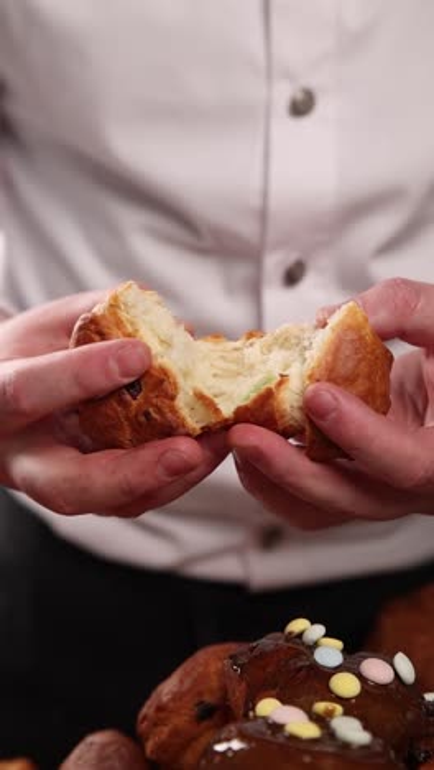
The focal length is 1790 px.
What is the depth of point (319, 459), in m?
0.699
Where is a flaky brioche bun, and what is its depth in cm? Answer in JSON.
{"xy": [226, 374], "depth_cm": 70.5}
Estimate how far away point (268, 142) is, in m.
0.833
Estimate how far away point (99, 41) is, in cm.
83.3
